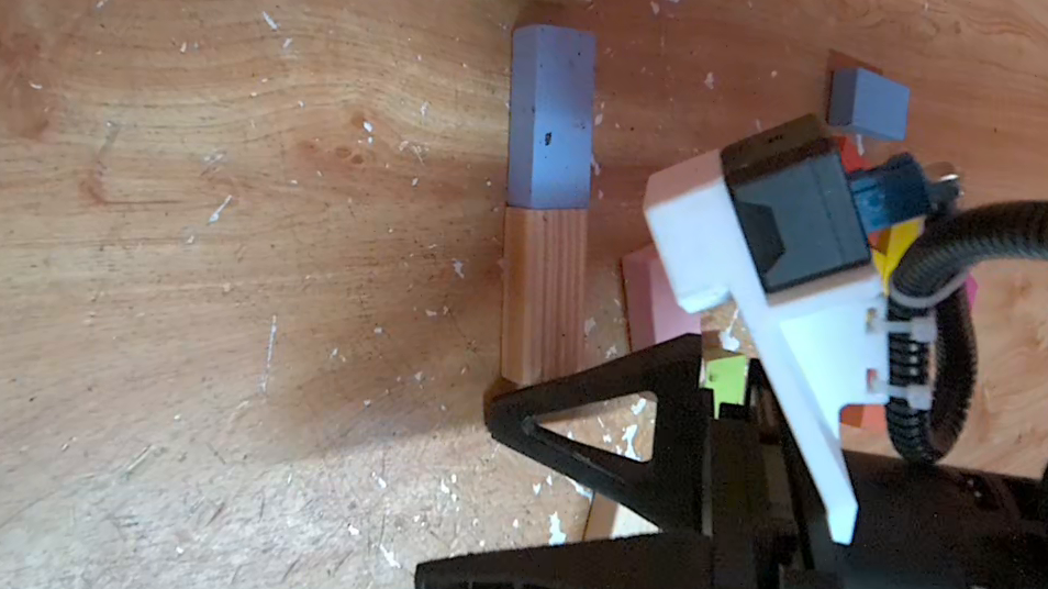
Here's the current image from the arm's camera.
From the image, the width of the small plain wooden rectangular block at x=547, y=236 is estimated at 3.0 cm.
The true length of the small plain wooden rectangular block at x=547, y=236, not its pixel size, is 5.8 cm.
The breadth of the blue block at x=555, y=53 is about 3.0 cm.
The depth of the blue block at x=555, y=53 is 25.8 cm.
